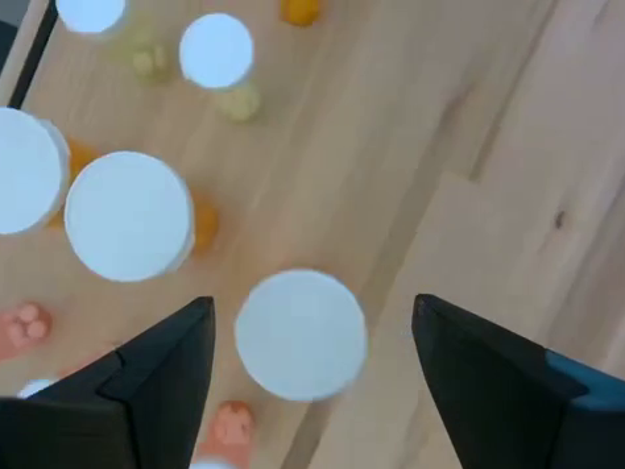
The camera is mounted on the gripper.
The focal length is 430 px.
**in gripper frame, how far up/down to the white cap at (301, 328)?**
down: 2.2 cm

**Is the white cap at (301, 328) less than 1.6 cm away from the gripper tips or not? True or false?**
false

